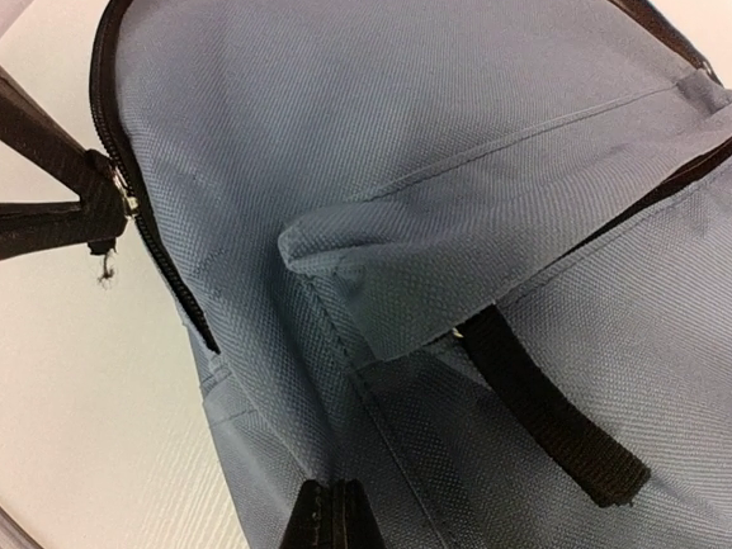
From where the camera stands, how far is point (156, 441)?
0.209 m

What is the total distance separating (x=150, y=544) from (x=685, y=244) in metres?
0.315

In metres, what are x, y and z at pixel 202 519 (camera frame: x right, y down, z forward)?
(-0.085, 0.129, 0.194)

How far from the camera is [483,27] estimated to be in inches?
7.42

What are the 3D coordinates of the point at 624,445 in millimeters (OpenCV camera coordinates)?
(103, 67, 143)

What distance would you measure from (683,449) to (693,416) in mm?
15

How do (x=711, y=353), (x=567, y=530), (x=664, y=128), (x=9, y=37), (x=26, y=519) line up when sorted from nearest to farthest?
(x=567, y=530)
(x=711, y=353)
(x=664, y=128)
(x=26, y=519)
(x=9, y=37)

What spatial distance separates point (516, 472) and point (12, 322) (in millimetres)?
326

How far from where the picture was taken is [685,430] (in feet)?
0.467

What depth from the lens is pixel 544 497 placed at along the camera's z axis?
0.136 meters

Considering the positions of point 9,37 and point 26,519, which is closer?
point 26,519

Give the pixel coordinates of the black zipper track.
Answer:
(179, 288)

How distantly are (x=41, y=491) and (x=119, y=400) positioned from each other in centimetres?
9.5

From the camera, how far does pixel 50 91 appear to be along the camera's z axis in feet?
1.043

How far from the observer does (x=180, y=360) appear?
0.223 m

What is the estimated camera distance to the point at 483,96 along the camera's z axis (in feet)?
0.571

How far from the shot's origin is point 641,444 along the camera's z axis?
14.3 cm
